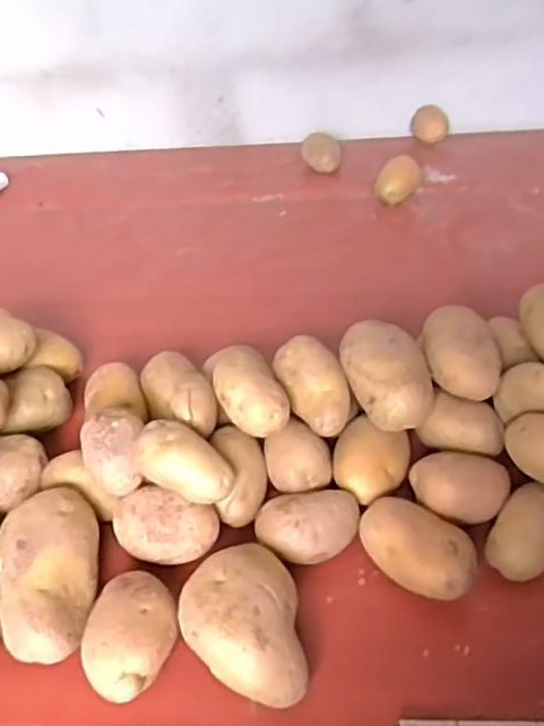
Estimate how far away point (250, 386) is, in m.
0.47
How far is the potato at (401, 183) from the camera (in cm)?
83.5
